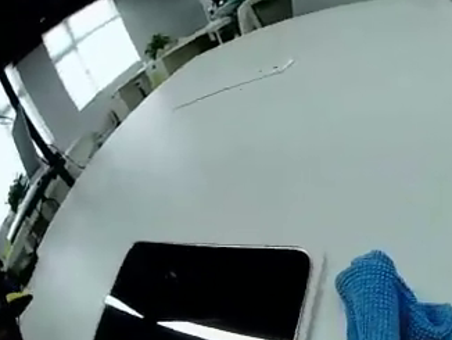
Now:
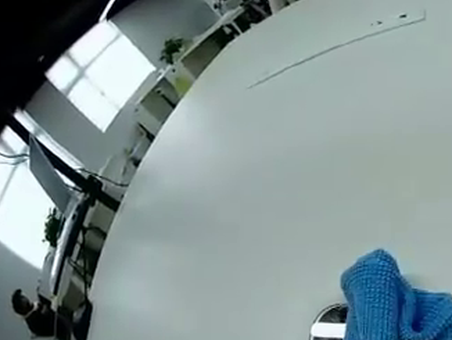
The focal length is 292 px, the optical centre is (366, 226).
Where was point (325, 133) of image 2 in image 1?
[182, 151]
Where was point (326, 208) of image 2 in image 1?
[159, 193]
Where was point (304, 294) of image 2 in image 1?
[132, 235]
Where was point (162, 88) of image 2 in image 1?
[141, 80]
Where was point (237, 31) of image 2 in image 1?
[218, 41]
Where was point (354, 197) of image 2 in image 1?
[170, 188]
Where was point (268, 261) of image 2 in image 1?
[128, 219]
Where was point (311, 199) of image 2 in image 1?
[157, 188]
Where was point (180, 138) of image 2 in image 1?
[126, 137]
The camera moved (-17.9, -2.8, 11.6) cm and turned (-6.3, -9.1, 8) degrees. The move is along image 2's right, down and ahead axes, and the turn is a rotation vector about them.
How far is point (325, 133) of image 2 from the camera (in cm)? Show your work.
Same point in image 1: (182, 151)
Lens distortion: too large to triangulate
Depth ≈ 25.0 cm
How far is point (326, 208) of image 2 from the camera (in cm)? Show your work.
Same point in image 1: (159, 193)
Lens distortion: too large to triangulate
Depth ≈ 20.1 cm
